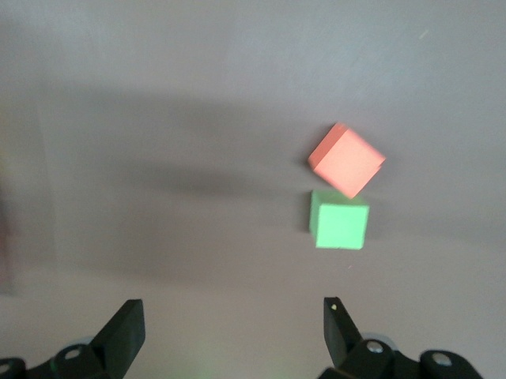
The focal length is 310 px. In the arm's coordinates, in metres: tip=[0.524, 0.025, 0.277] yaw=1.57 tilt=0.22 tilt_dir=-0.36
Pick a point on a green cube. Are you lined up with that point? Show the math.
Green cube: at (337, 223)
Where the gripper would land: (260, 171)
Gap right in the picture ≈ 0.098 m
Gap up in the picture ≈ -0.049 m
Picture right, in the arm's axes = (cos(yaw), sin(yaw)) = (cos(1.57), sin(1.57)) = (0.001, 1.000)
Picture up, in the arm's axes = (-sin(yaw), cos(yaw)) = (-1.000, 0.001)
Move = gap right * picture right + gap up * picture up = 0.098 * (0.001, 1.000) + (-0.049) * (-1.000, 0.001) = (0.049, 0.098) m
Target = tip + move = (0.524, 0.025) + (0.049, 0.098) = (0.573, 0.123) m
Distance to move = sqrt(0.049^2 + 0.098^2) = 0.110 m
Lined up (within 0.02 m)? 0.110 >= 0.02, so no
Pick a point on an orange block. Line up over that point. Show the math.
Orange block: at (343, 158)
Where the gripper would land: (260, 171)
Gap right in the picture ≈ 0.098 m
Gap up in the picture ≈ 0.033 m
Picture right, in the arm's axes = (cos(yaw), sin(yaw)) = (cos(1.57), sin(1.57)) = (0.001, 1.000)
Picture up, in the arm's axes = (-sin(yaw), cos(yaw)) = (-1.000, 0.001)
Move = gap right * picture right + gap up * picture up = 0.098 * (0.001, 1.000) + 0.033 * (-1.000, 0.001) = (-0.033, 0.098) m
Target = tip + move = (0.524, 0.025) + (-0.033, 0.098) = (0.491, 0.123) m
Distance to move = sqrt((-0.033)^2 + 0.098^2) = 0.103 m
Lined up before the move (within 0.02 m)? 0.103 >= 0.02, so no
